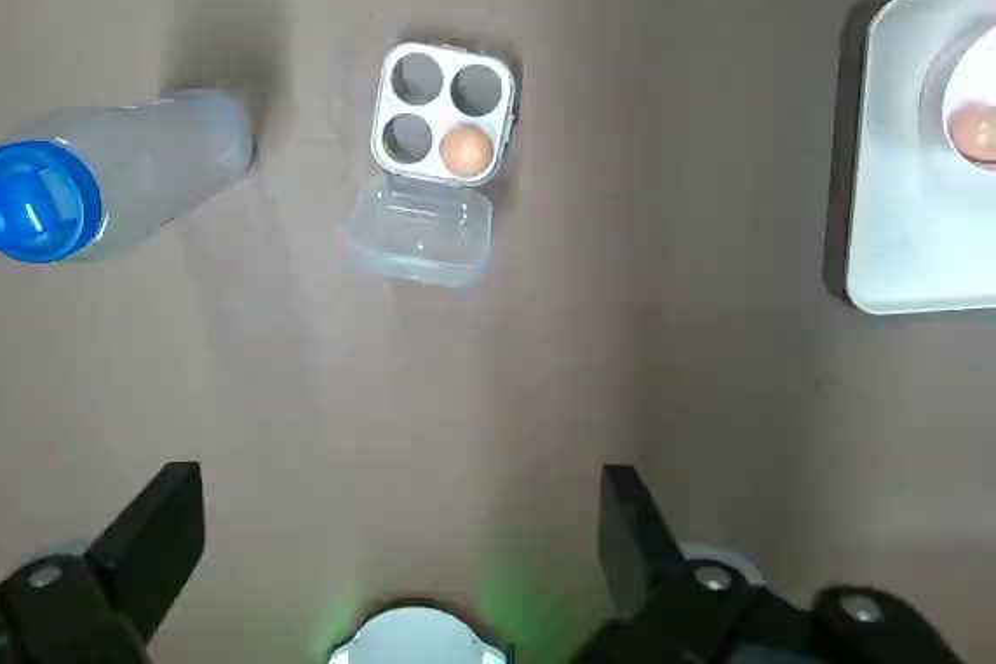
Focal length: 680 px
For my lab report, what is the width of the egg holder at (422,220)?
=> 98 millimeters.
